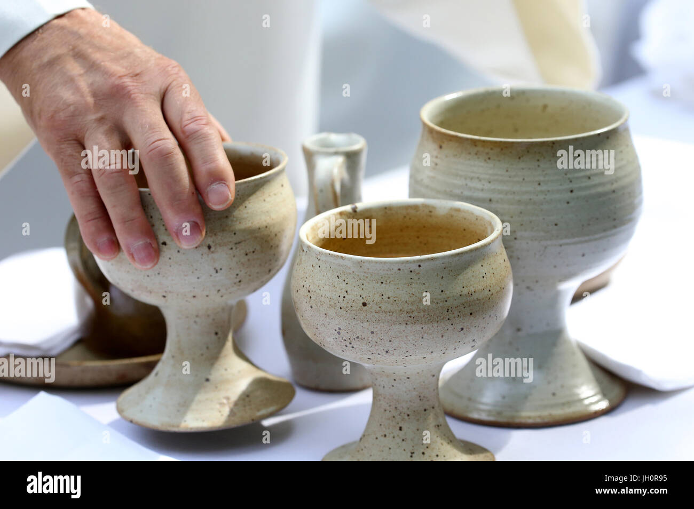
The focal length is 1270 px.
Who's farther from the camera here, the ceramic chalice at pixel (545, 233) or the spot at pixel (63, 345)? the spot at pixel (63, 345)
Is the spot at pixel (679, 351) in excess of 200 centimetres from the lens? no
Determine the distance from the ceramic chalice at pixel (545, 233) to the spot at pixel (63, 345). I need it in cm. ~34.8 centimetres
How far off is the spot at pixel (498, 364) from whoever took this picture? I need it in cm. ~82.4 centimetres
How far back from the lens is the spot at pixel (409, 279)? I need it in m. ~0.672 metres
